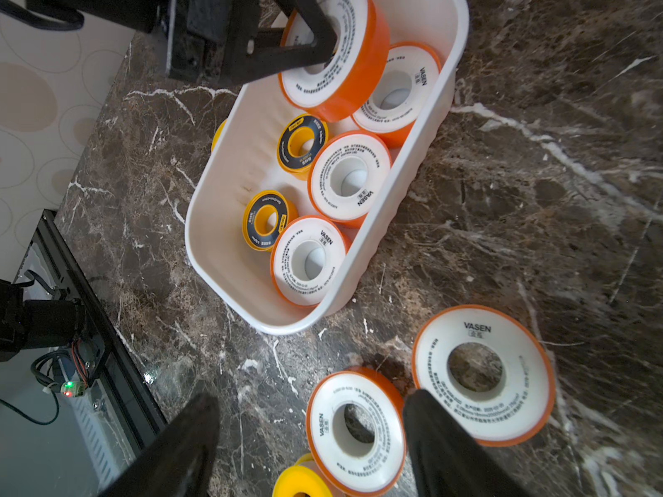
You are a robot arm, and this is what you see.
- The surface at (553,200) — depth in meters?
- 0.190 m
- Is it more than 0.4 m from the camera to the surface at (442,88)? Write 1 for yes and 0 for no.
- 0
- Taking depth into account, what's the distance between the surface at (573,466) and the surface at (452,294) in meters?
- 0.104 m
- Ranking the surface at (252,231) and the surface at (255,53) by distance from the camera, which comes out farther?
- the surface at (252,231)
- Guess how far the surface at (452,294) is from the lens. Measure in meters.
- 0.205 m
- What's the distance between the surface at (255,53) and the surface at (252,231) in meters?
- 0.151 m
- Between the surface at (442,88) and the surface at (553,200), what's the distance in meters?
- 0.101 m
